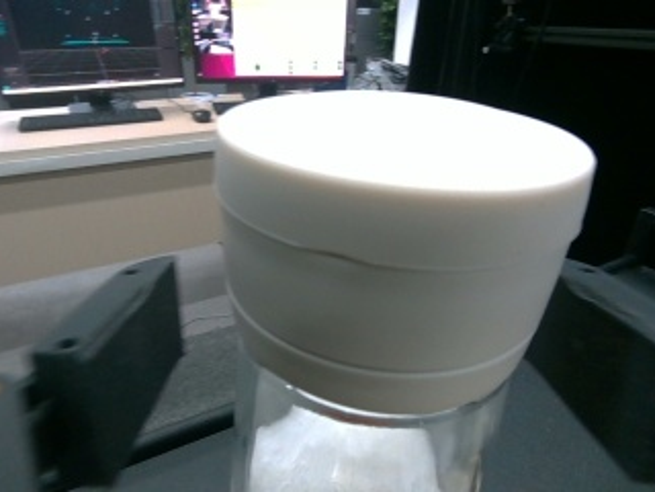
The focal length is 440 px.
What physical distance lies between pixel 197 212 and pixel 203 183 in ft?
0.34

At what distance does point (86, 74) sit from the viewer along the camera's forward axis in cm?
160.1

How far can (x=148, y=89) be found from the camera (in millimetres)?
1707

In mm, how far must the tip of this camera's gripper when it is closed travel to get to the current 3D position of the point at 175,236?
1487

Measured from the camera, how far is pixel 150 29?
5.356 feet

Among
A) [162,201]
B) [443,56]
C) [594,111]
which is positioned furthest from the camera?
[162,201]

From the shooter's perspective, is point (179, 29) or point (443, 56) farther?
point (179, 29)

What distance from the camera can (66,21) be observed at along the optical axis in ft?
4.99

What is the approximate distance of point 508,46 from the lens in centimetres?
115.7

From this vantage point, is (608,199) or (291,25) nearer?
(608,199)

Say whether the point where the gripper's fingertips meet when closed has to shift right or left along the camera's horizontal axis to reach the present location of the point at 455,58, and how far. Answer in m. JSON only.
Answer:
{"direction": "right", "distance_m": 0.329}

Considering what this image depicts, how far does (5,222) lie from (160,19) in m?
0.95

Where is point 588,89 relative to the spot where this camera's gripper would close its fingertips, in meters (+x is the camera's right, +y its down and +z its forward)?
(0.608, -0.377, 0.944)

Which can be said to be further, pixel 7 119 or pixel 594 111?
pixel 7 119

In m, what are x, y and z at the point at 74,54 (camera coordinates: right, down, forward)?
(-0.916, -0.693, 1.565)

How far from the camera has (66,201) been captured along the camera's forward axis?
4.047 feet

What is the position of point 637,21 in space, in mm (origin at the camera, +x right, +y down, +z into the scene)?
(669, -485, 969)

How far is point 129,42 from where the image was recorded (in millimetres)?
1623

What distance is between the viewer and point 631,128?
3.268ft

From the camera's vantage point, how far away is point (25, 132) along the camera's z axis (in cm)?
139.1

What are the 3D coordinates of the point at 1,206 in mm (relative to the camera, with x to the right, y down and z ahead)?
(-867, -106, 1142)

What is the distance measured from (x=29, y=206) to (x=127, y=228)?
27.7 cm

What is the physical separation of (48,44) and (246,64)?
70.5 centimetres

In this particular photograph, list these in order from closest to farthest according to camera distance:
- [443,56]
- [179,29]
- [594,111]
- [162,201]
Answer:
[594,111]
[443,56]
[162,201]
[179,29]

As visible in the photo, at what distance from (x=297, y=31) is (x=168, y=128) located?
695mm

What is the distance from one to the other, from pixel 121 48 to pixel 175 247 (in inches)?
30.86
